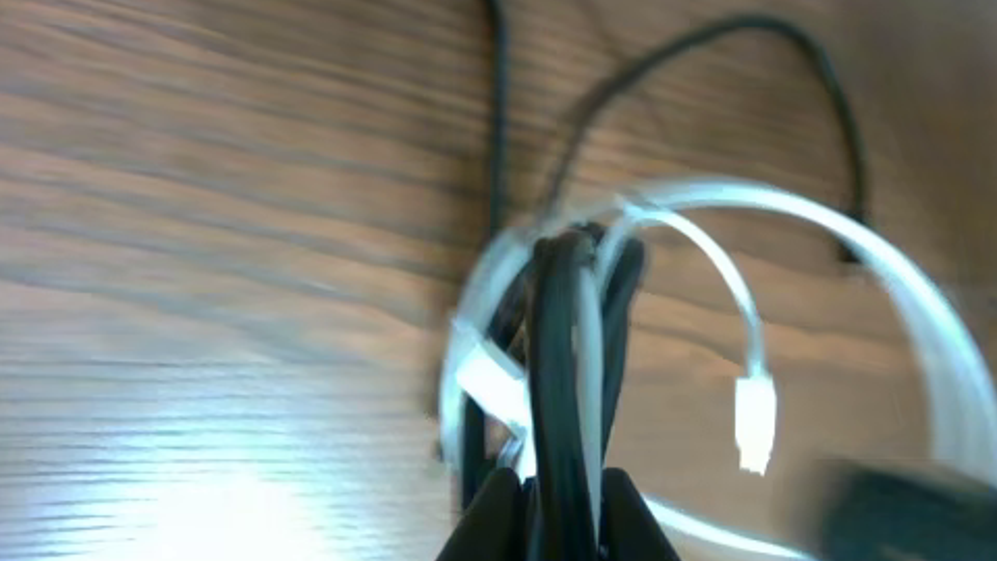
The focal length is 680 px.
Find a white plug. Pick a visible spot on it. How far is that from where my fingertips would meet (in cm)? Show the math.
Where the fingertips would meet: pixel (555, 508), depth ~ 9.5 cm
White plug: pixel (757, 393), depth ~ 29.3 cm
Forward = object depth - fingertip depth = 29.3 - 9.5 = 19.8 cm
Right of the fingertips ~ 8.6 cm
Down from the fingertips ~ 2.0 cm
Distance = sqrt(forward**2 + right**2 + down**2) = sqrt(19.8**2 + 8.6**2 + 2.0**2) = 21.7 cm
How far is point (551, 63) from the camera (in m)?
0.24
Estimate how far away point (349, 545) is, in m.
0.23
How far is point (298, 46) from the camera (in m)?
0.20
